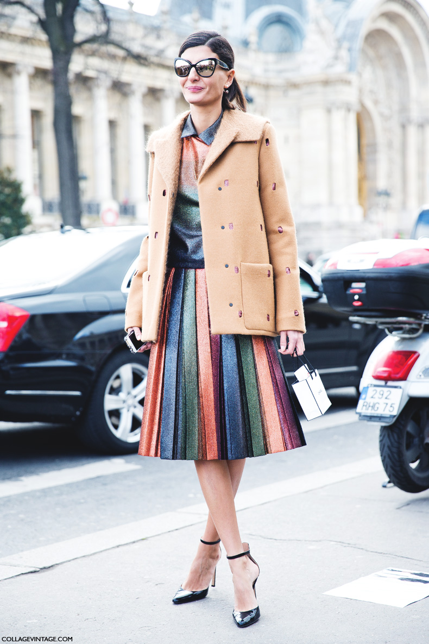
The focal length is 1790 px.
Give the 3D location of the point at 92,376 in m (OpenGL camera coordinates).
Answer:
(-0.85, -0.38, -12.40)

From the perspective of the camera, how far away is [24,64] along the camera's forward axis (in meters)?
76.6

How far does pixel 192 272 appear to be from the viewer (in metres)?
6.50

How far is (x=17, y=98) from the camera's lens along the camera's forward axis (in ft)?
253

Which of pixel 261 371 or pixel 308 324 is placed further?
pixel 308 324

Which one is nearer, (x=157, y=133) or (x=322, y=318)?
(x=157, y=133)

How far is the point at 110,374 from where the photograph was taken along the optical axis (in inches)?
500

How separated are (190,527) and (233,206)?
3004 mm

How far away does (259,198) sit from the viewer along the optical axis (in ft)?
21.3

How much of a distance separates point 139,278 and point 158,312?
1.61 ft

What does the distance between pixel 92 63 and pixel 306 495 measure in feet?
227

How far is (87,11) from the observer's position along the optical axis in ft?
126

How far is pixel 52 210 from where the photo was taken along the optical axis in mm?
79187

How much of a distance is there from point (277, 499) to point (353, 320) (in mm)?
1096

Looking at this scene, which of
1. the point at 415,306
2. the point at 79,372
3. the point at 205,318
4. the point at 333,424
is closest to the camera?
the point at 205,318

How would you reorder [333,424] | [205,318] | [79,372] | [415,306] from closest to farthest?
[205,318] → [415,306] → [79,372] → [333,424]

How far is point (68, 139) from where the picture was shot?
123 feet

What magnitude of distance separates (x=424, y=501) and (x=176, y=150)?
154 inches

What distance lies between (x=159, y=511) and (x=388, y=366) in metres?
1.48

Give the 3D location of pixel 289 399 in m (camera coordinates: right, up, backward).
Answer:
(0.28, -0.29, -6.63)

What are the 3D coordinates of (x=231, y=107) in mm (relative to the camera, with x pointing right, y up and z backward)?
(62, 800, -6680)

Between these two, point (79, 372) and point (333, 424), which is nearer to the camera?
point (79, 372)

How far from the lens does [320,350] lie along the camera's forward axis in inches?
635
